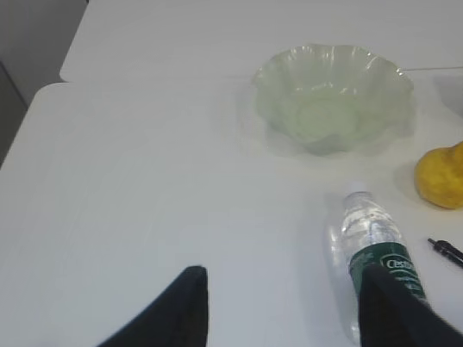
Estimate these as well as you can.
Q: How far are the gripper fingertips from the black pen at <443, 247>?
[A] 38.2cm [B] 65.7cm [C] 22.2cm [D] 12.9cm
A: [A]
Q: Work out how far left or right the yellow pear at <449, 172> is from the claw.
[A] 18.4cm right [B] 18.4cm left
A: [A]
Q: would 16cm of forward travel leave the gripper short of the yellow pear at <449, 172>
[A] Yes [B] No
A: [A]
